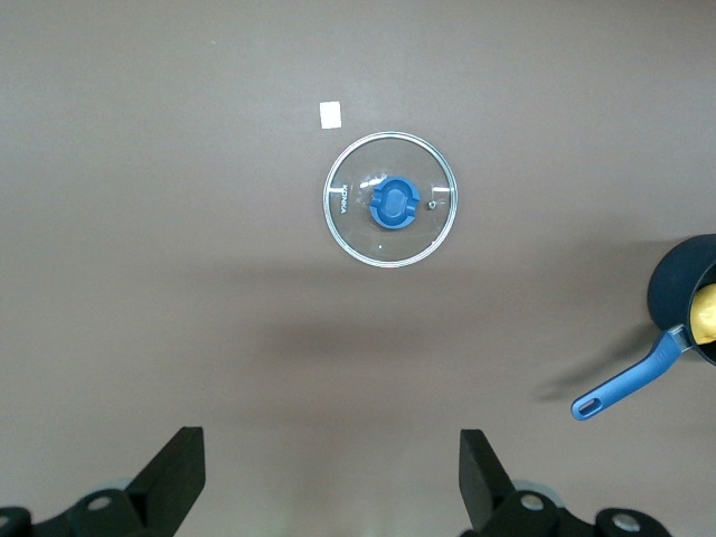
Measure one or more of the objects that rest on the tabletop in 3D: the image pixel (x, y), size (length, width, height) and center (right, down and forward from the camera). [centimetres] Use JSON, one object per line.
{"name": "glass pot lid", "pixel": [391, 198], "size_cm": [16.8, 16.7, 5.1], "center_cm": [4.3, -8.1, 53.8]}

